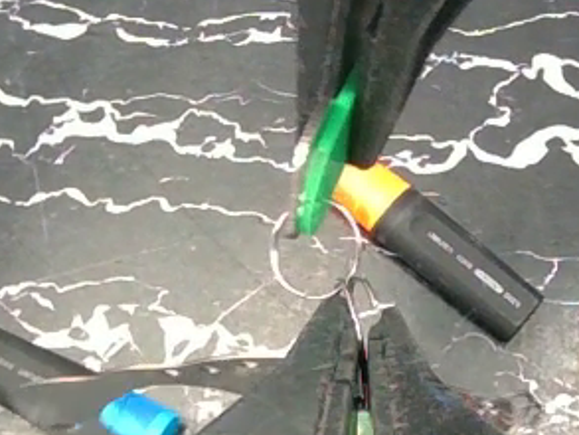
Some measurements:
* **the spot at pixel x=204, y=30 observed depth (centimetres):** 42
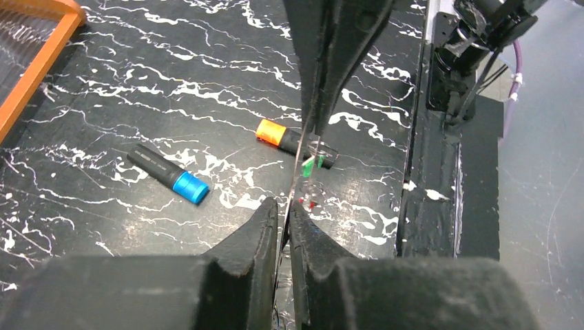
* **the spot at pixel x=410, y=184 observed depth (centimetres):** 38
